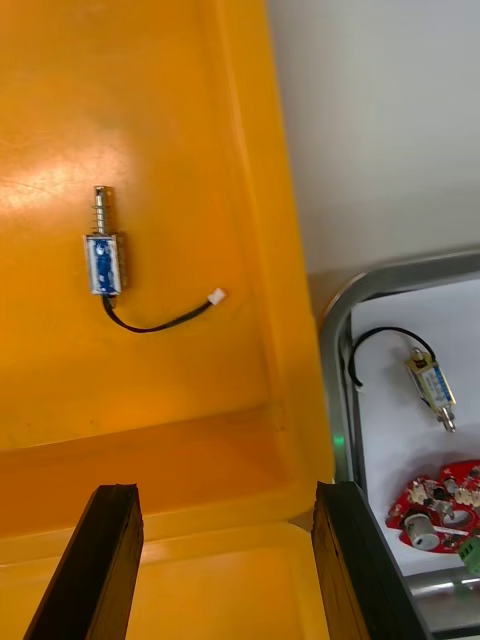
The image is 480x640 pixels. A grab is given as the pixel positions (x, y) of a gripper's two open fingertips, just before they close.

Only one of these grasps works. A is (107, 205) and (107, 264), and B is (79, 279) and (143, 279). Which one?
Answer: B

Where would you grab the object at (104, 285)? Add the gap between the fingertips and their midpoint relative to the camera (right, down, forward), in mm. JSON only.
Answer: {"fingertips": [[74, 265], [146, 262]], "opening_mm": 38, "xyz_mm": [-63, -24, 206]}

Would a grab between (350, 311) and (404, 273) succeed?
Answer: No

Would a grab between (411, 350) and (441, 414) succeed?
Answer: No

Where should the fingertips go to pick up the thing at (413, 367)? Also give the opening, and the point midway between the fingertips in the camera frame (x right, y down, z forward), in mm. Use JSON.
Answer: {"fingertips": [[397, 397], [457, 356]], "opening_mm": 41, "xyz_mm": [115, 40, 229]}

